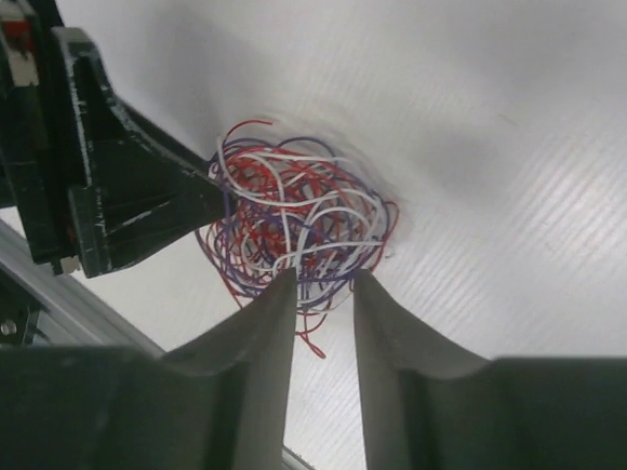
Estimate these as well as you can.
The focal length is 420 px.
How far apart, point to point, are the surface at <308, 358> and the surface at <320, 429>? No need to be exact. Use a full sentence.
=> The vector from the surface at <308, 358> to the surface at <320, 429> has a length of 6cm.
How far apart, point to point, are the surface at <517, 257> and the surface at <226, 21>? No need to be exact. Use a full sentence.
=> The vector from the surface at <517, 257> to the surface at <226, 21> has a length of 22cm.
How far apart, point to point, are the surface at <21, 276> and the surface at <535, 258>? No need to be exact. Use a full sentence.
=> The vector from the surface at <21, 276> to the surface at <535, 258> has a length of 42cm.
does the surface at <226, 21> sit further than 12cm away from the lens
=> yes
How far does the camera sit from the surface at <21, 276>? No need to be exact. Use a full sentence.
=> The estimated depth of the surface at <21, 276> from the camera is 38cm.
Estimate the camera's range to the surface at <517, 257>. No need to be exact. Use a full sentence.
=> The surface at <517, 257> sits 22cm from the camera.
